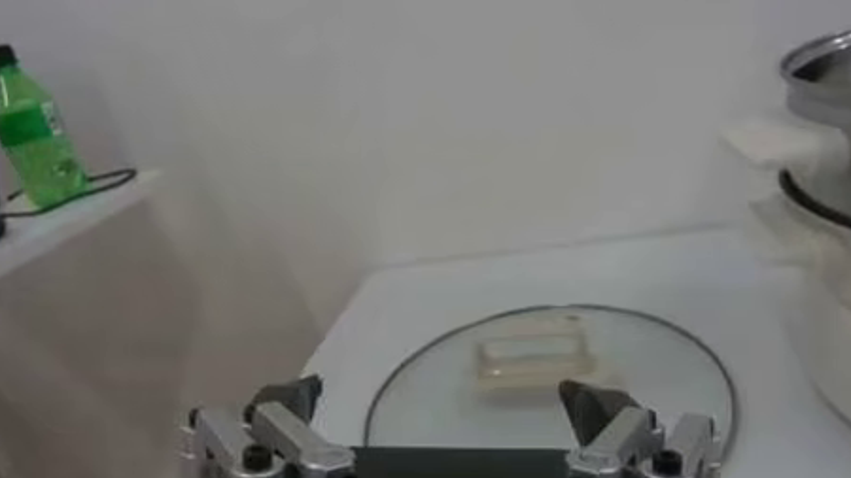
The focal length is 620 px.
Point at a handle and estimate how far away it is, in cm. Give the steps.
Position in the image: (798, 146)
Endpoints: (723, 132), (849, 157)
Size in pixels = √((849 − 723)² + (157 − 132)²) = 128 px
Physical size ≈ 7.4 cm
Distance = focal length × physical size ÷ size in pixels = 620 × 7.4 ÷ 128 = 35.8 cm
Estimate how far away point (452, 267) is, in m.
0.773
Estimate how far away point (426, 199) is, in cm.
77.8
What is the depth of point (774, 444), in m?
0.399
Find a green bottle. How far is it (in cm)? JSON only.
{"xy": [25, 119], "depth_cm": 62.5}
